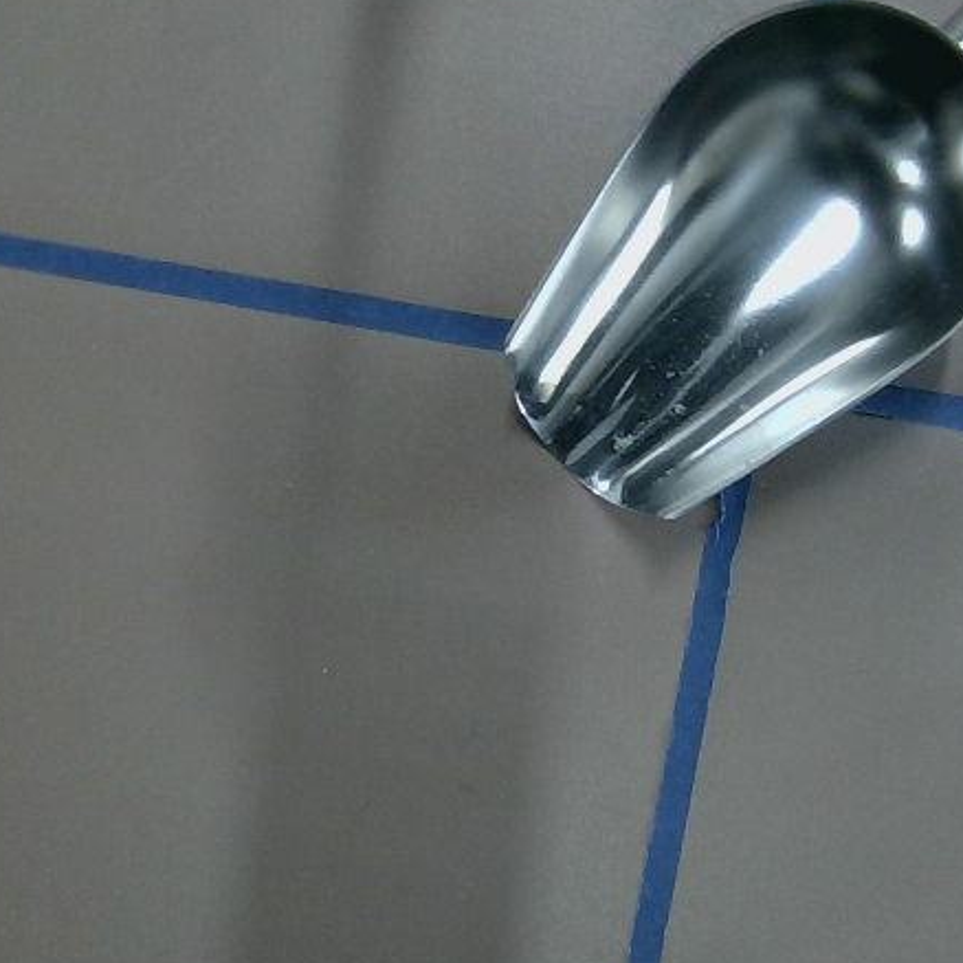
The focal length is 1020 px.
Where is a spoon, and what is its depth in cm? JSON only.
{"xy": [799, 225], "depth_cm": 28.9}
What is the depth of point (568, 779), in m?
0.32
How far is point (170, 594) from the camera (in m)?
0.32
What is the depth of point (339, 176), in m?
0.32
